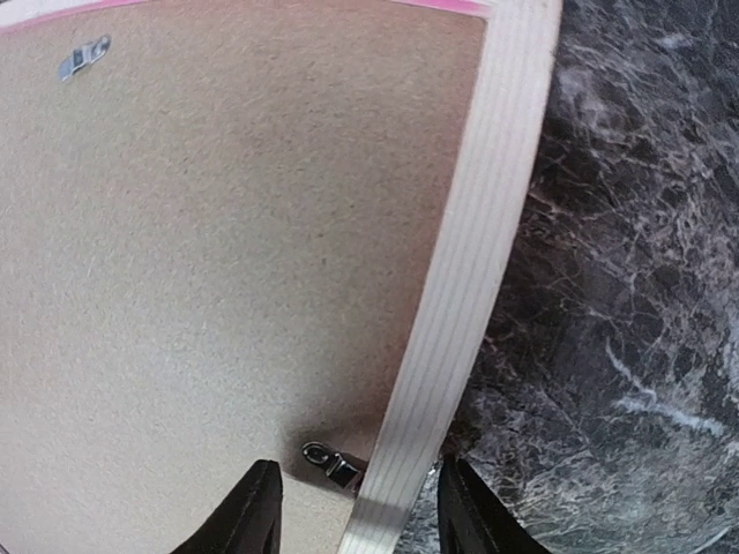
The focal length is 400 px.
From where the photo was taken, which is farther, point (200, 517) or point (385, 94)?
point (200, 517)

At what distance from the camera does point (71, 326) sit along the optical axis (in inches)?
4.46

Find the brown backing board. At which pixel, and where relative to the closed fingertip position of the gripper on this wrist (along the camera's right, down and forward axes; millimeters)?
(231, 254), offset (-33, -58, 5)

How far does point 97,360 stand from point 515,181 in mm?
137

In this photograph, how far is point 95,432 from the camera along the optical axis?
119 millimetres

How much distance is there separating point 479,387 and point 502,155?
0.06 metres

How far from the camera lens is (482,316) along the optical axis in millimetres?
84

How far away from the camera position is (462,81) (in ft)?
0.27

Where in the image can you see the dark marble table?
(624, 289)

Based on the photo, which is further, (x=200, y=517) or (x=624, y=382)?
(x=200, y=517)

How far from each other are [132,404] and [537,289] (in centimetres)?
12.8

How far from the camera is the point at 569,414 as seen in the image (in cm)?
9.3

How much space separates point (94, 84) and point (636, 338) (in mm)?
179

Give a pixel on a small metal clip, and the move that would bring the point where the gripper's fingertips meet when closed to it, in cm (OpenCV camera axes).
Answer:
(333, 464), offset (-0.8, 0.0, 0.9)

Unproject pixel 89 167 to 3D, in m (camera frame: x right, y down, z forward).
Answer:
(-0.086, -0.035, 0.103)

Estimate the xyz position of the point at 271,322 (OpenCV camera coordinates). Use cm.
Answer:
(-2.2, 1.1, 9.9)

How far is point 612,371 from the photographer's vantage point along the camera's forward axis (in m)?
0.09

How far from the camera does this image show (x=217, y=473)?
0.11 meters

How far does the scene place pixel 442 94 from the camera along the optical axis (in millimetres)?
84
